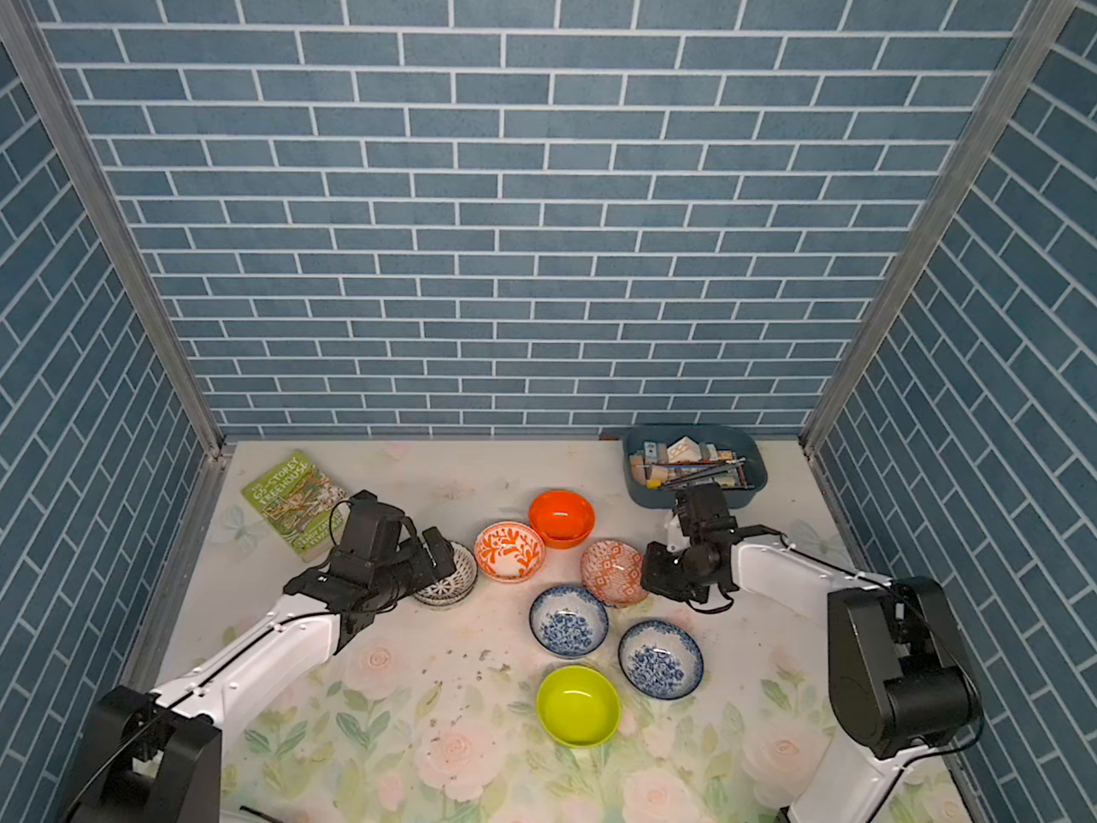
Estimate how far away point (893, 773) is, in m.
0.546
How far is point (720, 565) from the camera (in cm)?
73.7
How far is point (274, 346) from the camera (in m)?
1.105
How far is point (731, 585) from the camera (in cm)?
71.6
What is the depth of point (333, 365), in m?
1.135
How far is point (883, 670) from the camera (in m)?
0.503
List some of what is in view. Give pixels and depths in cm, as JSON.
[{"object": "plain orange bowl", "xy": [560, 518], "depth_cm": 108.6}, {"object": "lime green bowl", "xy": [580, 707], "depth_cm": 89.3}, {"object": "art supplies in bin", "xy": [685, 463], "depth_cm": 116.7}]
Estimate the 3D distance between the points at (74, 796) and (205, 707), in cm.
10.0
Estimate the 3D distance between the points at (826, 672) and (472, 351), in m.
0.766
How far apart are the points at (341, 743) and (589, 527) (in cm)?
50.6
